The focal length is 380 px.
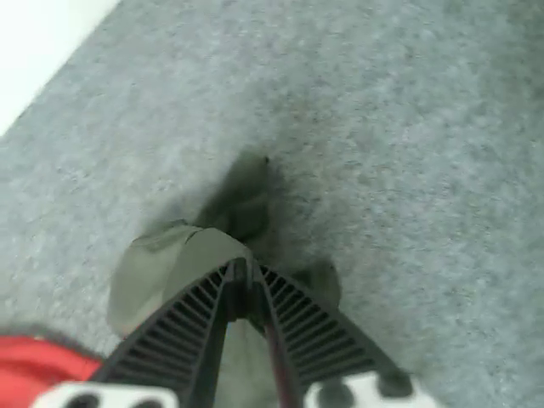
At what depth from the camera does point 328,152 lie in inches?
12.54

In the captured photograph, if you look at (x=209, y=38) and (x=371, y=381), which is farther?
(x=209, y=38)

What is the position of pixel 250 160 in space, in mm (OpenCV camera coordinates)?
(-18, -38, 332)

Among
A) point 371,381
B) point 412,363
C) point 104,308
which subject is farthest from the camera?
point 104,308

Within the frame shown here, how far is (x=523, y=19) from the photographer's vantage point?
0.302 meters

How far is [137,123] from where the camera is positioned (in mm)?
361

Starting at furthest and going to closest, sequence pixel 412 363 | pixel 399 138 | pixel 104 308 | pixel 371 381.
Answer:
pixel 104 308 → pixel 399 138 → pixel 412 363 → pixel 371 381

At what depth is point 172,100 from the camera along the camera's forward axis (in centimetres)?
35.7

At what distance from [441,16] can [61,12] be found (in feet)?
1.111

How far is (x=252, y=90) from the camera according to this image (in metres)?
0.342

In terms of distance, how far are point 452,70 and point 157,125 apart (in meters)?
0.257

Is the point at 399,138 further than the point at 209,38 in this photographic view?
No

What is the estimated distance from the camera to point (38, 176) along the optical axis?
1.231 feet

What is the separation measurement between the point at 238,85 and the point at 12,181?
245 millimetres

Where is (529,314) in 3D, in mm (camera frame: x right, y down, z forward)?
(182, 77, 271)

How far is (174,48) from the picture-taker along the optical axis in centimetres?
36.6

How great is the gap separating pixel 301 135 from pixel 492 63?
6.26 inches

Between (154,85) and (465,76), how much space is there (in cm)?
27.1

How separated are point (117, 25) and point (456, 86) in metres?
0.321

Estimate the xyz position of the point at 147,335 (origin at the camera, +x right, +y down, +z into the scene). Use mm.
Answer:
(-29, 31, 92)

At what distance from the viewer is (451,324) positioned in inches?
11.02

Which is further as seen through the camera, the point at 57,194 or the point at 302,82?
the point at 57,194

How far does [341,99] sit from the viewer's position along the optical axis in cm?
32.4
